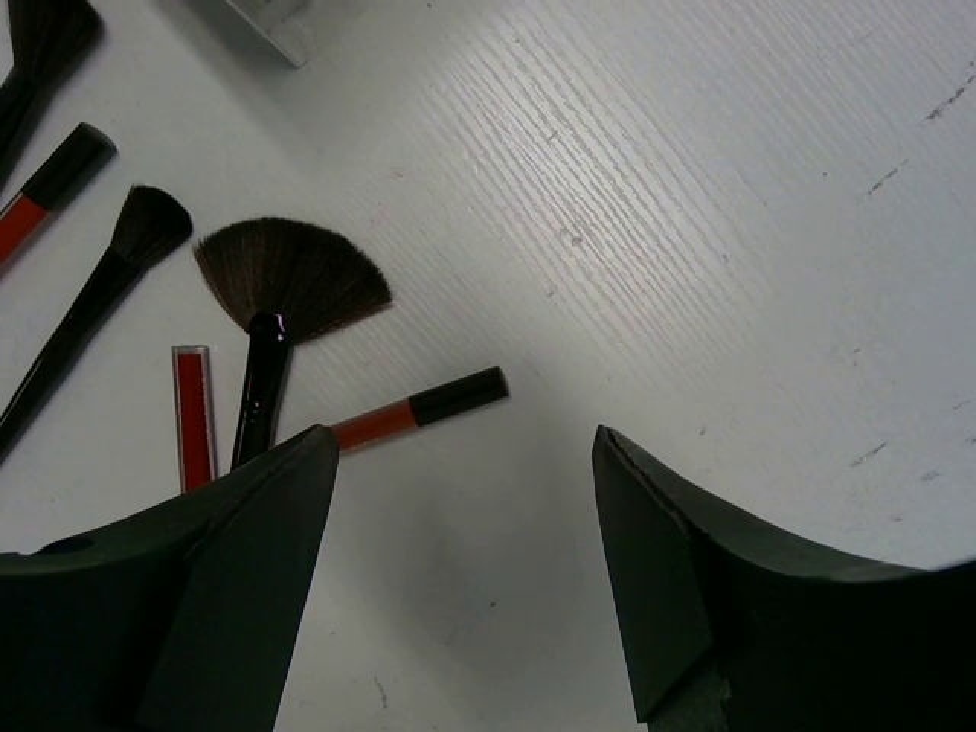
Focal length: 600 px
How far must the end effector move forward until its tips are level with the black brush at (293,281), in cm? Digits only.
9.8
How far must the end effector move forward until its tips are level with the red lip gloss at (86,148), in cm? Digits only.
13.9
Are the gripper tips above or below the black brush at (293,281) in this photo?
below
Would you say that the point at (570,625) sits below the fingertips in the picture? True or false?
true
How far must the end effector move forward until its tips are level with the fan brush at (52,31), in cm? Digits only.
17.1
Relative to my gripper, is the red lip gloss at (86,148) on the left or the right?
left
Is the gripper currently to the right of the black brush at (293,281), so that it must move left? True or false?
true
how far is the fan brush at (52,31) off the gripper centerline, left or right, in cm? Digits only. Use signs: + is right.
-16.8
